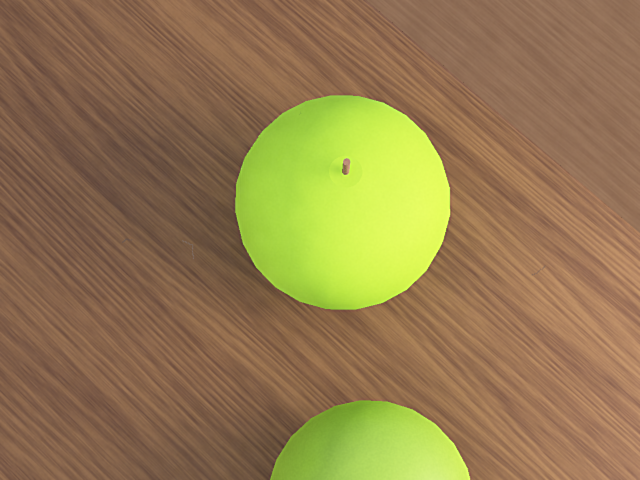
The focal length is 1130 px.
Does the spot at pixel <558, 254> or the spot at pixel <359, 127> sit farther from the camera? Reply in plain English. I'd go with the spot at pixel <558, 254>.
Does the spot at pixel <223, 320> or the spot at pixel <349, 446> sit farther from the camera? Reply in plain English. I'd go with the spot at pixel <223, 320>.
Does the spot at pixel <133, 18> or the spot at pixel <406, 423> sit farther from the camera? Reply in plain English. I'd go with the spot at pixel <133, 18>.
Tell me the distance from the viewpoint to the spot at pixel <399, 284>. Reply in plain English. I'd estimate 0.399 metres.
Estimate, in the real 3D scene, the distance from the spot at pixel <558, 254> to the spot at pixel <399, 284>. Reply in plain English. ~0.084 metres
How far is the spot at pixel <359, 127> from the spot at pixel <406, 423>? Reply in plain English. Around 0.102 metres.
